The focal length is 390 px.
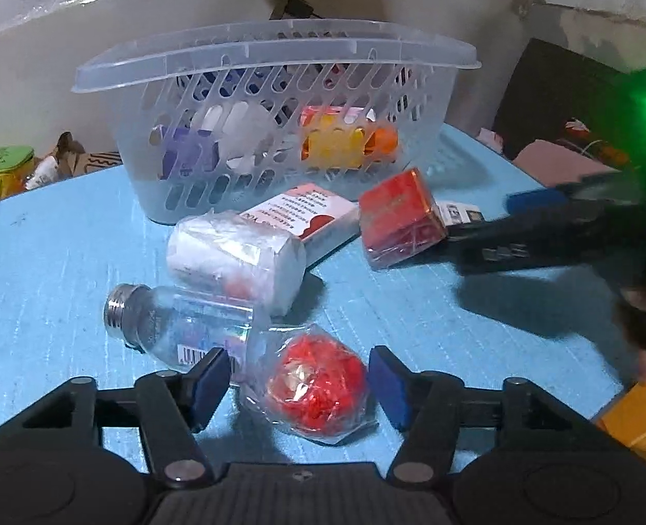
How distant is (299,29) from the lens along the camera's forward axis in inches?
13.61

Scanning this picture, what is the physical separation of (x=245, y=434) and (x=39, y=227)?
27.0 cm

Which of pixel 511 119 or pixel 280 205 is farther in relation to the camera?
pixel 511 119

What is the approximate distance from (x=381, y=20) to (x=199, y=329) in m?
1.08

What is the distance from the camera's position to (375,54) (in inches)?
8.31

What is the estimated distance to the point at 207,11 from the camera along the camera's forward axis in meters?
0.80

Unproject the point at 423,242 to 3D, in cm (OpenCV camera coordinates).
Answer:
(6.1, -1.2, 23.0)

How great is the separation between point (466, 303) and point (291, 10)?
3.008 feet

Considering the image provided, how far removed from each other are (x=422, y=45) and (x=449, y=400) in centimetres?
21.9

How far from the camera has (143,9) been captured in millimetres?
732

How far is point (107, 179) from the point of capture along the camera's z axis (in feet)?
1.11

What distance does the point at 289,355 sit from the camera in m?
0.15

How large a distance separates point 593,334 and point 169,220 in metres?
0.31

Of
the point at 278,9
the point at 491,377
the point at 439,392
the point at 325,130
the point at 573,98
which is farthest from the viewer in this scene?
the point at 573,98

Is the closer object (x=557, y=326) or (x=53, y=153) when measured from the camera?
(x=557, y=326)

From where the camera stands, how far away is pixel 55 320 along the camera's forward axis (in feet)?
0.65

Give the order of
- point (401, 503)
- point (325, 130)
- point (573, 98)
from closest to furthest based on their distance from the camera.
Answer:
point (401, 503) → point (325, 130) → point (573, 98)

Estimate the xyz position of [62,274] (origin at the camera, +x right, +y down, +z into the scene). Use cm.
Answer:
(-18.6, 0.8, 23.1)

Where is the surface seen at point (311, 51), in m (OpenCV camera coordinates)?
(-0.005, -0.123, 0.201)

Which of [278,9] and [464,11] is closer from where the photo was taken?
[278,9]

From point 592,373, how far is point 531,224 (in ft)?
0.34

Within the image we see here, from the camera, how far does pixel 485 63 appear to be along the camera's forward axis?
109.1cm

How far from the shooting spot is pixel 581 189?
0.19m
